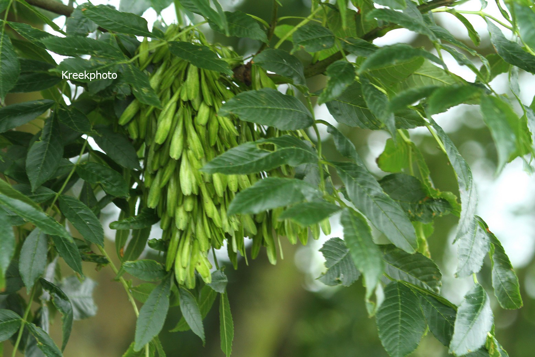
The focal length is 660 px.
If you stretched a string from the hanging seed bunch at column 185, row 157 straight to the green leaflet at column 261, row 156, how long would it be? [inches] Return JSON. Answer: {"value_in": 3.4}
Report the depth value at the hanging seed bunch. [inches] Return JSON. Answer: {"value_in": 18.6}
Estimate how far from the lens the green leaflet at column 261, row 156 is. [inches] Return JSON. Answer: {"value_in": 16.0}
What's the camera's distance to the point at column 352, row 176? [inches] Return JSON. Answer: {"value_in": 16.6}
What's the distance to the point at column 385, row 213 from the camera position? [inches] Return JSON. Answer: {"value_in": 16.0}
Check whether the distance from the camera to the point at column 172, row 273 is below 40 inches. Return JSON. Answer: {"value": true}
Is the point at column 462, row 250 more than 44 inches from where the picture was taken? Return JSON. Answer: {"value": false}
